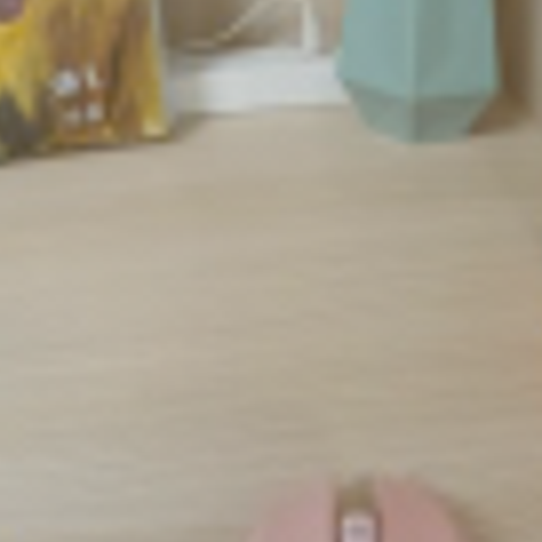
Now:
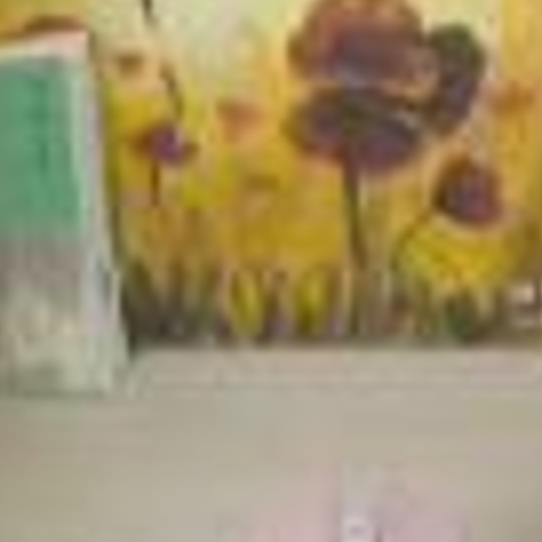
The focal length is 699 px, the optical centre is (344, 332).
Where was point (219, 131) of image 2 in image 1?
out of view
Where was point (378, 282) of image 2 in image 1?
out of view
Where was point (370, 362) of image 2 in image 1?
out of view
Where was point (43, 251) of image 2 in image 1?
out of view
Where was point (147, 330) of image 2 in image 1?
out of view
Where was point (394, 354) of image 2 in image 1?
out of view
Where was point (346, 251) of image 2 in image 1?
out of view
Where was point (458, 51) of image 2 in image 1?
out of view
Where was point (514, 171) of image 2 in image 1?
out of view
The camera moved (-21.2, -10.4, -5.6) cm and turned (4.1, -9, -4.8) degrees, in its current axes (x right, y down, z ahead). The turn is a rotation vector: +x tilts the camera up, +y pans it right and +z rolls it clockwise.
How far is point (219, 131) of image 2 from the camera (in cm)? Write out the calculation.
Same point in image 1: out of view, so can't triangulate
Depth ≈ 42.6 cm
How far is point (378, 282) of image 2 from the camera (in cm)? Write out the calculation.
Same point in image 1: out of view, so can't triangulate
Depth ≈ 46.5 cm
